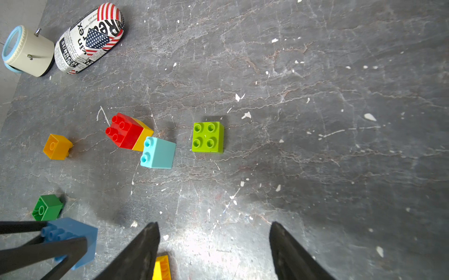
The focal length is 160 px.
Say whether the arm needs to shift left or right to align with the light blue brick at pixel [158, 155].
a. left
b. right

a

